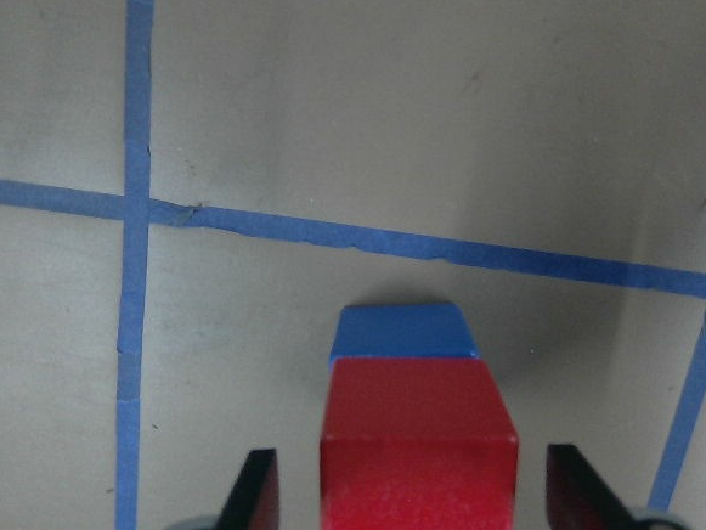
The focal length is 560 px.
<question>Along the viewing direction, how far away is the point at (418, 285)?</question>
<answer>9 in, roughly.</answer>
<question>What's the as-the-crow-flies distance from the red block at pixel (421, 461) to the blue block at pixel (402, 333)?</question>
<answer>Just about 3 in.</answer>
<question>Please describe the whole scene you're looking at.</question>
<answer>I'm looking down at a plain grayish surface marked with crossing strips of blue tape. A red block is at the bottom of the view, between the dark fingers of my gripper, and it partly hides a blue block. The rest of the surface is mostly bare.</answer>
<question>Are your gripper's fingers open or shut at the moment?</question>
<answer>They are open, with a gap between them.</answer>
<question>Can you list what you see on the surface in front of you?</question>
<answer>A red block, a blue block and strips of blue tape.</answer>
